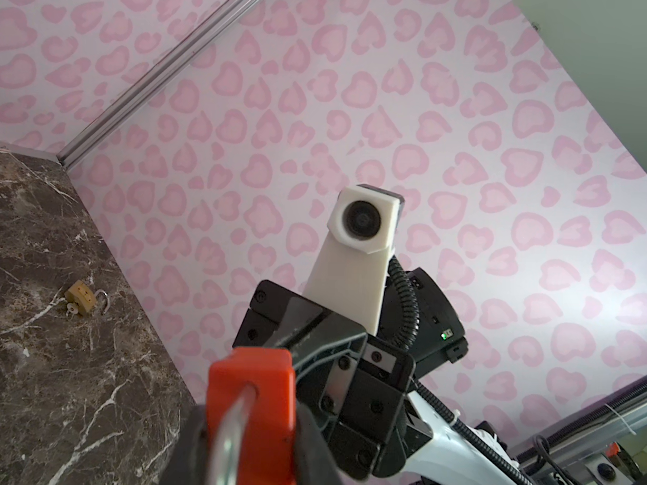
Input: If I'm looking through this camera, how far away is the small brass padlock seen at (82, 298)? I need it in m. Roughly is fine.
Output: I'd say 0.52 m.
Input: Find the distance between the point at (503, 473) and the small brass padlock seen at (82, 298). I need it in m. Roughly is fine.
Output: The distance is about 0.60 m.
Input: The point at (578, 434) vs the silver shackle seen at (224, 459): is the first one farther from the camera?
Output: yes
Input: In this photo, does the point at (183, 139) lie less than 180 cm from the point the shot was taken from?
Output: yes
